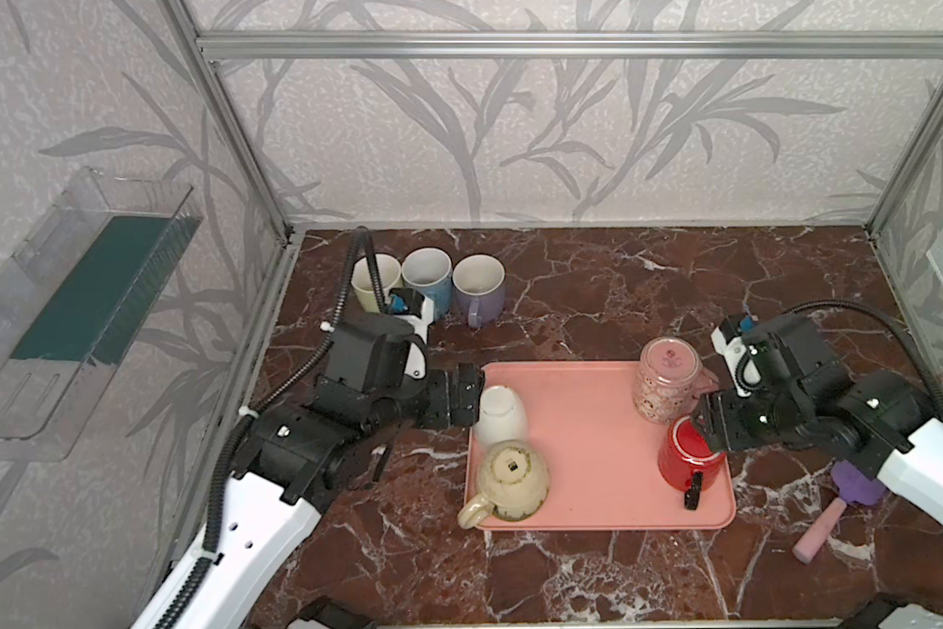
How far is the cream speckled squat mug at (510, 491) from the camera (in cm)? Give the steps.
Physical size ≈ 9.4 cm
Edges: (477, 479), (544, 503)
Size in pixels = √((544 - 477)² + (503 - 479)²) = 71 px
Focal length ≈ 630 px
Distance = focal length × physical size / size in pixels = 630 × 9.4 / 71 = 83.4 cm
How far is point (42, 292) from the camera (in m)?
0.703
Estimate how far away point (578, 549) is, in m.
0.852
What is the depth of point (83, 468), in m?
0.772
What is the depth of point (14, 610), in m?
0.670
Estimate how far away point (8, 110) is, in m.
0.656
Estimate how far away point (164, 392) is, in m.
0.921
